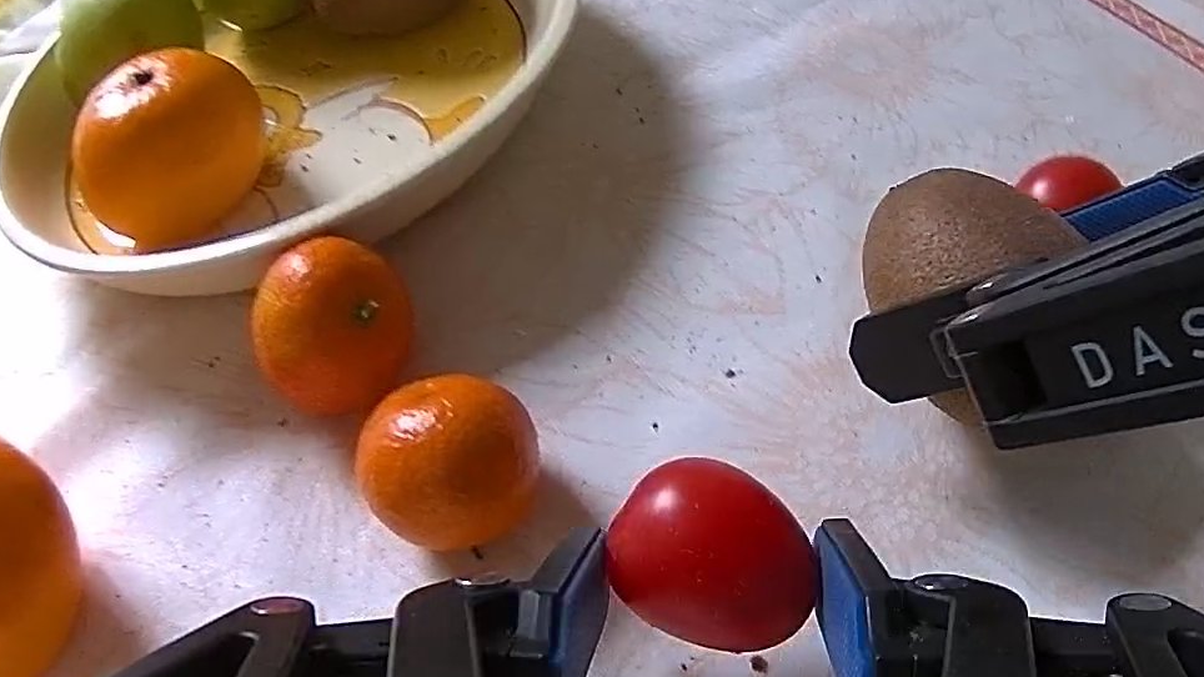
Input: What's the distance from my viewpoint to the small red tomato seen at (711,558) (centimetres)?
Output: Roughly 13.5 centimetres.
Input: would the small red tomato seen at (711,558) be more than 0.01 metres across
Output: yes
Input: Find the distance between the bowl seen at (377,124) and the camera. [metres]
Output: It's 0.264 metres away.
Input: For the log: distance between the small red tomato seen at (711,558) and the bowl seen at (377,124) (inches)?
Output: About 7.5 inches.
